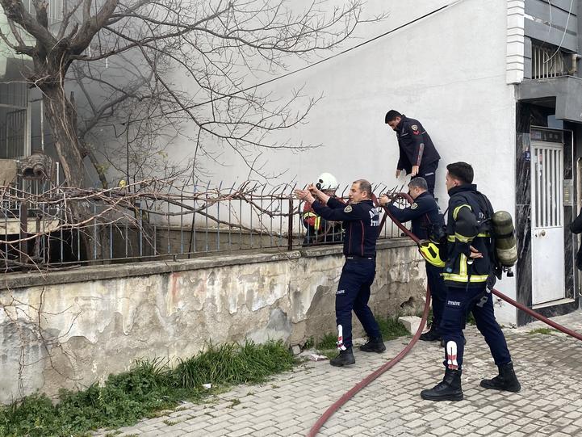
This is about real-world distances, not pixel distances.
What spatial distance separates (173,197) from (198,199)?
24 centimetres

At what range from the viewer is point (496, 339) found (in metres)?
5.29

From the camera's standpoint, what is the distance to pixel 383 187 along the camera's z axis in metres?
9.44

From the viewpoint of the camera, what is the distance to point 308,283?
21.8ft

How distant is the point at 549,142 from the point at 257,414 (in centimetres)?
601

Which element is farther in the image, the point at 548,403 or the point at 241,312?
the point at 241,312

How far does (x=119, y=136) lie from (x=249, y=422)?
10.2m

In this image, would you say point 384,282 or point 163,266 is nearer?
point 163,266

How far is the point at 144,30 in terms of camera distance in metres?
13.2

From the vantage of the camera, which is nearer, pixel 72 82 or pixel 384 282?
pixel 384 282

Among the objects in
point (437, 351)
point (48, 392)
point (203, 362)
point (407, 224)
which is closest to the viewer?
point (48, 392)

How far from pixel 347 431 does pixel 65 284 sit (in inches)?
97.5

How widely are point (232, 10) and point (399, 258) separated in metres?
4.62

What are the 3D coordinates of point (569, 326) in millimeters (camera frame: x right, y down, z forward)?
(3736, 1452, 7762)

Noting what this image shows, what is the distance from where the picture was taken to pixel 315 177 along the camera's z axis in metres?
10.8

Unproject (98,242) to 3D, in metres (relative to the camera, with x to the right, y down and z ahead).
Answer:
(-1.83, 0.23, 5.76)

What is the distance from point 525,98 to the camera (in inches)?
297

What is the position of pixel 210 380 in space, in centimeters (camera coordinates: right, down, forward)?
(-74, 149, 549)

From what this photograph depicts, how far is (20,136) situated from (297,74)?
19.8ft

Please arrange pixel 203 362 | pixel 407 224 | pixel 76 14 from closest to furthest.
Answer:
pixel 203 362, pixel 407 224, pixel 76 14

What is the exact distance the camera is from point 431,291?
22.9 feet

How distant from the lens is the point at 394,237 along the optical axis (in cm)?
819

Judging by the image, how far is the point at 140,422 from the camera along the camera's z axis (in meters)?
4.69
